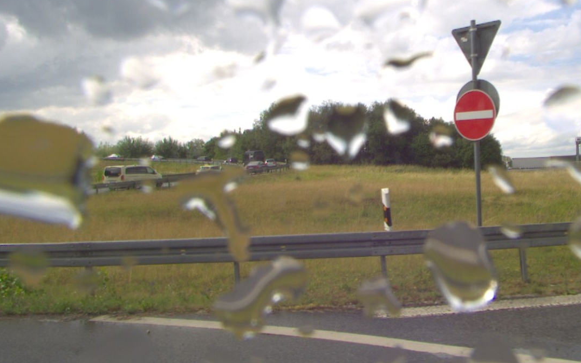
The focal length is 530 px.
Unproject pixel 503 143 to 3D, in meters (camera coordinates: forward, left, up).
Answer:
(7.57, -3.16, 0.55)

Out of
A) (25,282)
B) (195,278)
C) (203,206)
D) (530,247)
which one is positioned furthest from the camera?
(203,206)

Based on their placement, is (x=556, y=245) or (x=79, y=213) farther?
(x=79, y=213)

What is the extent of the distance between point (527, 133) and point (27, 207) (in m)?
24.7

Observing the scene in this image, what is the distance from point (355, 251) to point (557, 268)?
12.9 ft

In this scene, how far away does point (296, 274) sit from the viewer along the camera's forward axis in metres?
9.55

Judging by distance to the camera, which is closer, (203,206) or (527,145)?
(527,145)

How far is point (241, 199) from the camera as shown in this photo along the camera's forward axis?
32.7 m

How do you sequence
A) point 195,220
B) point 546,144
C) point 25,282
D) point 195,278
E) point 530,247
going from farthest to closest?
point 195,220
point 195,278
point 25,282
point 546,144
point 530,247

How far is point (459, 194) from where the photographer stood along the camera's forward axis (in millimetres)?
32460

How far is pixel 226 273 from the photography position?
381 inches

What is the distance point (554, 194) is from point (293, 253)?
27.5 m

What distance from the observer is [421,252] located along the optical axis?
22.6 ft

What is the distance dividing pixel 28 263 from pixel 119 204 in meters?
23.7

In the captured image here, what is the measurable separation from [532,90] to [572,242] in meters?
2.22

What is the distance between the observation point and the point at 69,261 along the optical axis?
7.37m

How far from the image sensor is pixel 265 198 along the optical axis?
33238mm

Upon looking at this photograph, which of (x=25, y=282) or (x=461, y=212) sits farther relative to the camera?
(x=461, y=212)

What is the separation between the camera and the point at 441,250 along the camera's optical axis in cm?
694

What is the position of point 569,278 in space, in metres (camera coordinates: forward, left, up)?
(7.39, -4.11, -1.38)

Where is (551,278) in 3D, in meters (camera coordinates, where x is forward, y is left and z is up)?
(7.38, -3.81, -1.37)

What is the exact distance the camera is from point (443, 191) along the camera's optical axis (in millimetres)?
36677

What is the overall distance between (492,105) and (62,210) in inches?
956
